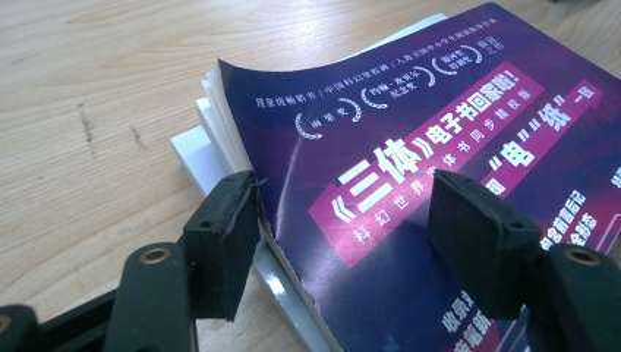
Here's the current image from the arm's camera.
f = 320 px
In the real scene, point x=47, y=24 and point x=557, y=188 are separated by 295 mm, point to point.
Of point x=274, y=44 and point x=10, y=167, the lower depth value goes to point x=10, y=167.
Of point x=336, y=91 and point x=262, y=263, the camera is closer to point x=262, y=263.
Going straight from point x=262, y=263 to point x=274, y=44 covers 158 mm.
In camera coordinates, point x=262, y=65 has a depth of 196 mm.
